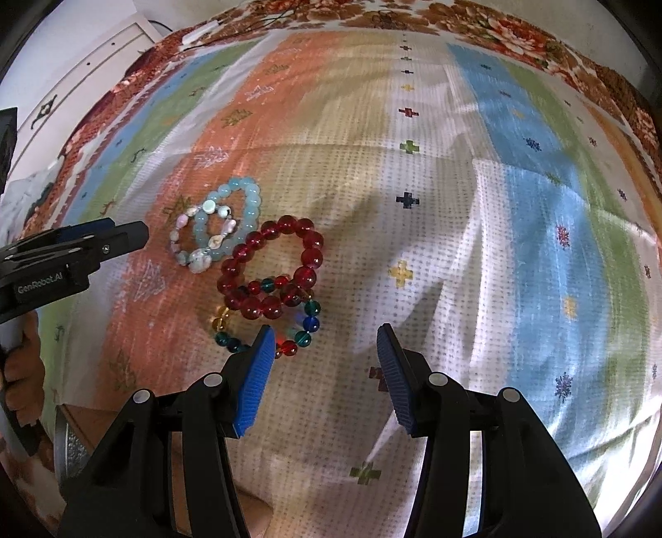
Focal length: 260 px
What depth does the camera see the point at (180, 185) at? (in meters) Depth: 0.207 meters.
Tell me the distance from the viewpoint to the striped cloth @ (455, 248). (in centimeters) 14.8 centimeters, roughly.
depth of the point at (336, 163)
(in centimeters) Its depth is about 18.7 centimeters.
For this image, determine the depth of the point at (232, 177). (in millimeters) I'd say 199 millimeters.
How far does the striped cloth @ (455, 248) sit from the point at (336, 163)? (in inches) That's roughly 4.3 inches.
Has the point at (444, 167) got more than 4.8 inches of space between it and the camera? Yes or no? Yes.
